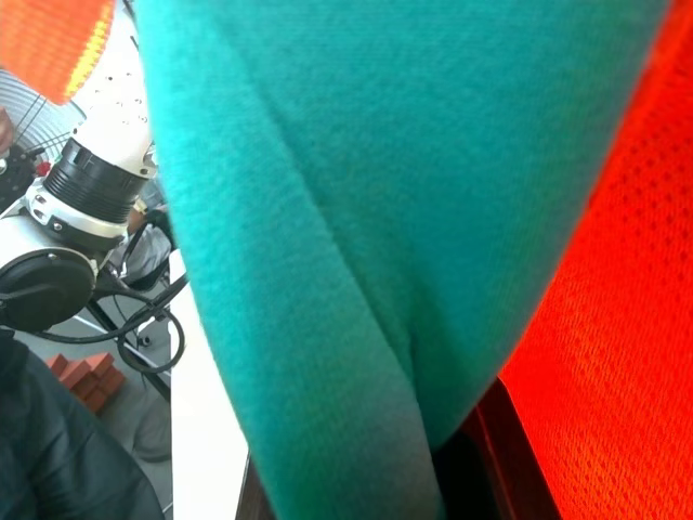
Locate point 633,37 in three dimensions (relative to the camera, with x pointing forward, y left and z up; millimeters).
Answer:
(54, -38, 28)

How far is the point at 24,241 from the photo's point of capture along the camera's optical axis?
0.826 feet

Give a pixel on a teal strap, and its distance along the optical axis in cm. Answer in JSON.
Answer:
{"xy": [326, 272], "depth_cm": 5.4}

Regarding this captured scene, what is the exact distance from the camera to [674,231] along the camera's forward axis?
0.373 ft

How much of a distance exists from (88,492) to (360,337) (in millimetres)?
872

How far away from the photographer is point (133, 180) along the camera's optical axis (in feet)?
0.890

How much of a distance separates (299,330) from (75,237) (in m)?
0.268

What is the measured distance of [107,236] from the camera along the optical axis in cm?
27.6

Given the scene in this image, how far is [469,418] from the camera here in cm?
6.2

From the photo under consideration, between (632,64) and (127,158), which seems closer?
(632,64)

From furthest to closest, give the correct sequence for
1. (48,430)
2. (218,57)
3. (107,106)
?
(48,430)
(107,106)
(218,57)

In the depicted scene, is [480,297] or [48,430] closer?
[480,297]

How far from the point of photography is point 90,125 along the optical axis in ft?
0.828

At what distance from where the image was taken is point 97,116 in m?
0.251

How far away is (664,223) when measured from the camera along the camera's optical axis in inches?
4.52

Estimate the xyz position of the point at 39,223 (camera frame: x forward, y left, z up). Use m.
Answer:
(0.261, 0.185, 0.022)

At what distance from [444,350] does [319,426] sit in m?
0.020
